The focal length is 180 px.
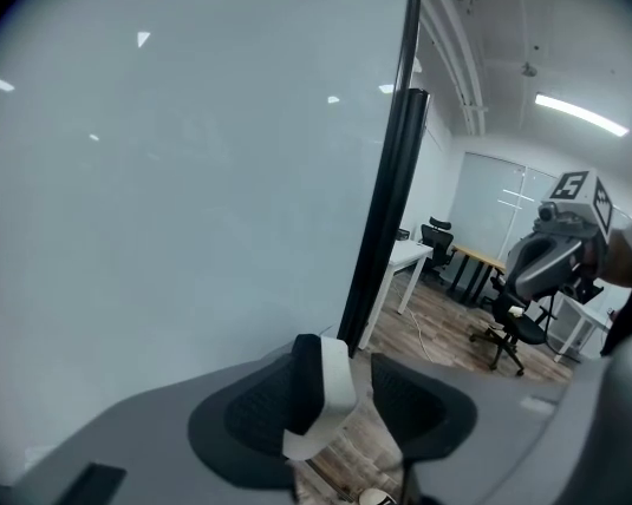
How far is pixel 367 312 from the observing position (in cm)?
18.8

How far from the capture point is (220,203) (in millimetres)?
66

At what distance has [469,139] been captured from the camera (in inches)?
90.44

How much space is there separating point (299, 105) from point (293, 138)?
0.016 metres

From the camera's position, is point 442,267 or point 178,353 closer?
point 178,353

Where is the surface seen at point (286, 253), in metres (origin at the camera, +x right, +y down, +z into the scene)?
(-0.016, 0.000, 0.096)

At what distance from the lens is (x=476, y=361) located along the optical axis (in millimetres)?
1090

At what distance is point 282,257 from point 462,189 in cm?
376.1

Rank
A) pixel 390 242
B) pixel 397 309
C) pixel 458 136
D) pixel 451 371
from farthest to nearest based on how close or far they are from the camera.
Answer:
1. pixel 458 136
2. pixel 397 309
3. pixel 390 242
4. pixel 451 371

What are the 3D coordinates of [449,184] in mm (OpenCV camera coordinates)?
(2339, -1261, 2614)

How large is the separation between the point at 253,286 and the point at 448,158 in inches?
146.97

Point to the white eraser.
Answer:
(325,392)

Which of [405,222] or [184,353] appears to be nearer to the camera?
[184,353]

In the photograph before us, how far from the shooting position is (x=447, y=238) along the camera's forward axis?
89.28 inches

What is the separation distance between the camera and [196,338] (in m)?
0.075

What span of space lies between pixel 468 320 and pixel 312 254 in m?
2.605

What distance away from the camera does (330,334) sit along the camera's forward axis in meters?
0.168

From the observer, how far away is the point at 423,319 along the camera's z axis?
1.661 m
